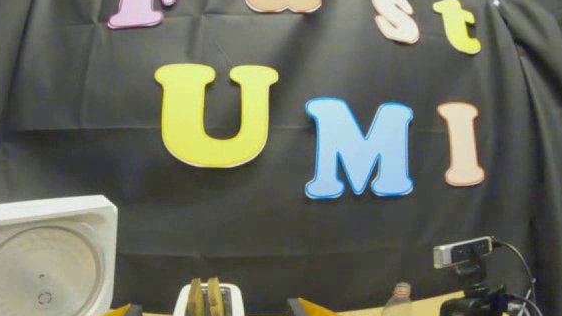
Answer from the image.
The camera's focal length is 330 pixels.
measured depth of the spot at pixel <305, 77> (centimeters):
96.5
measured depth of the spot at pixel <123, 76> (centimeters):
86.8
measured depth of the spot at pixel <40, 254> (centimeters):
31.3
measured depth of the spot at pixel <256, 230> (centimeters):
92.0
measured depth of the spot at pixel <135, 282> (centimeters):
84.5
